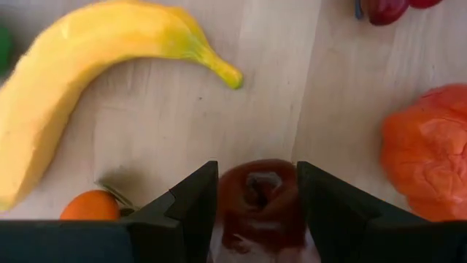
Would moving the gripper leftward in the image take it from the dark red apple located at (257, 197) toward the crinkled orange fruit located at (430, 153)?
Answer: no
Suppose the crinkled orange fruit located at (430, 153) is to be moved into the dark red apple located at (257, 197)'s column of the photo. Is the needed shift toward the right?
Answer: no
